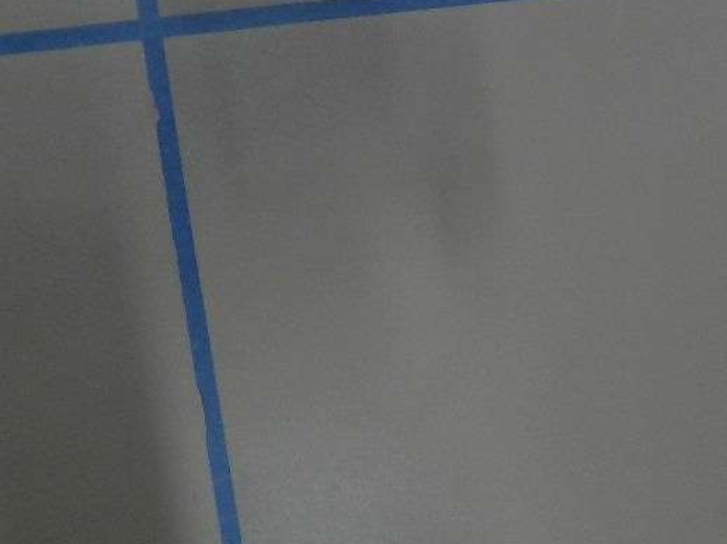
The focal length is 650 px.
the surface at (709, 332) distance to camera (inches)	13.8
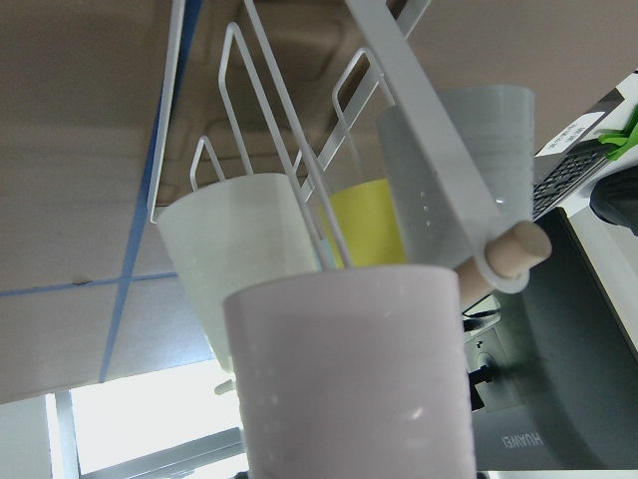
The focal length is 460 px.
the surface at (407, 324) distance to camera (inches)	4.2
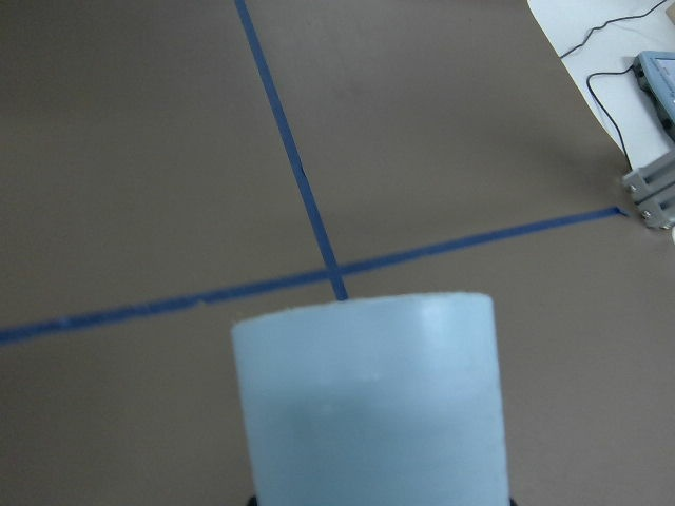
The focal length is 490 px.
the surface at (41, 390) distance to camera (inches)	11.0
